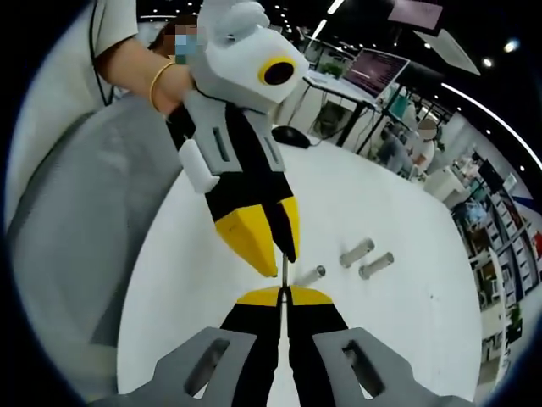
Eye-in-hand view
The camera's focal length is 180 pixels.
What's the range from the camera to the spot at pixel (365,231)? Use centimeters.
33.5 cm.
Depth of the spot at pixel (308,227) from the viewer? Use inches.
11.7 in.
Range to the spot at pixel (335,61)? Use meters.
3.434 m.
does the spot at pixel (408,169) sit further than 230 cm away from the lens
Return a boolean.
False
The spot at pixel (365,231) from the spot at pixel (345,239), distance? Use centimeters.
6.5 cm.
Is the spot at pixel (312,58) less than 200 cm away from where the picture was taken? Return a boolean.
False
